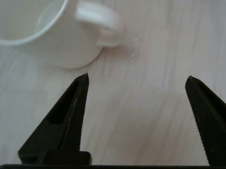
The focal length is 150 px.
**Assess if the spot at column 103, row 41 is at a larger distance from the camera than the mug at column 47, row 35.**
yes

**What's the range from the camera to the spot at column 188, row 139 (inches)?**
6.4 in

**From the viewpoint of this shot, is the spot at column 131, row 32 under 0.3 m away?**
yes

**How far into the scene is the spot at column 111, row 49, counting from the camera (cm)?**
20.2 cm

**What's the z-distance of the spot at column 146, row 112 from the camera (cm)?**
18.0 cm

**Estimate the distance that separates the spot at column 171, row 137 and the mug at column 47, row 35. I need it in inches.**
6.4 in

